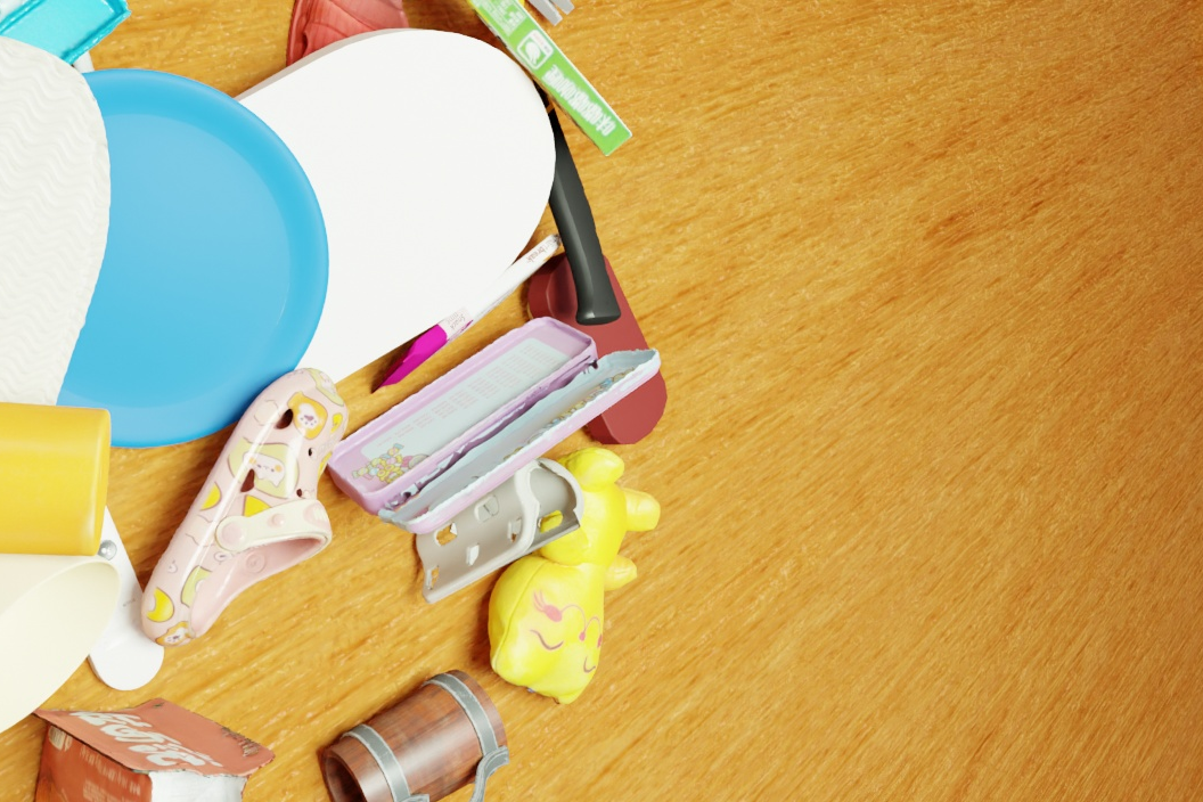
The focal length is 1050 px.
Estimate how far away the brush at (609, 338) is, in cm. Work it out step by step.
Opposite edges: (554, 257), (643, 439)
True span across the view ≈ 17.2 cm
Apparent span = √((643 - 554)² + (439 - 257)²) = 203 px
Depth = focal length · true span / apparent span = 1050 · 17.2 / 203 = 89.0 cm
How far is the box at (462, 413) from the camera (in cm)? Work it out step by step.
Opposite edges: (328, 470), (657, 352)
True span across the view ≈ 24.2 cm
Apparent span = √((657 - 328)² + (470 - 352)²) = 350 px
Depth = focal length · true span / apparent span = 1050 · 24.2 / 350 = 72.6 cm
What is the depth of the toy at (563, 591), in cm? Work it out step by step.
Opposite edges: (617, 454), (516, 685)
True span across the view ≈ 20.0 cm
Apparent span = √((617 - 516)² + (685 - 454)²) = 252 px
Depth = focal length · true span / apparent span = 1050 · 20.0 / 252 = 83.3 cm
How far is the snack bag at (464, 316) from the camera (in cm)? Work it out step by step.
Opposite edges: (377, 386), (561, 241)
True span across the view ≈ 17.8 cm
Apparent span = √((561 - 377)² + (386 - 241)²) = 234 px
Depth = focal length · true span / apparent span = 1050 · 17.8 / 234 = 79.9 cm
